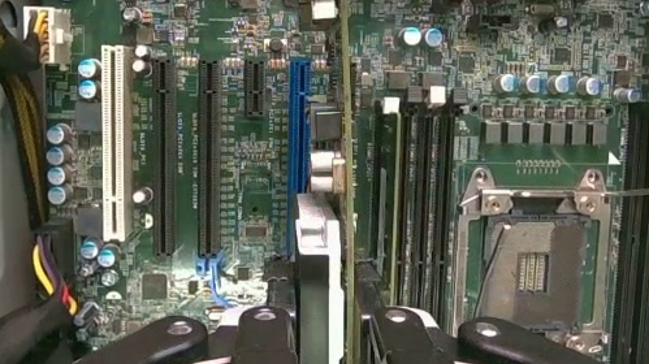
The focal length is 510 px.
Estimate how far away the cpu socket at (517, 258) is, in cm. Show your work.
Real size ≈ 7.7 cm
Edge pixels: (456, 257), (608, 261)
Apparent size = √((608 - 456)² + (261 - 257)²) = 152 px
Distance from the camera = focal length · real size / apparent size = 510 · 7.7 / 152 = 25.8 cm
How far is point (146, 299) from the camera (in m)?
0.24
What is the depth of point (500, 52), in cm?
24.0
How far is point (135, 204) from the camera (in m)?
0.24
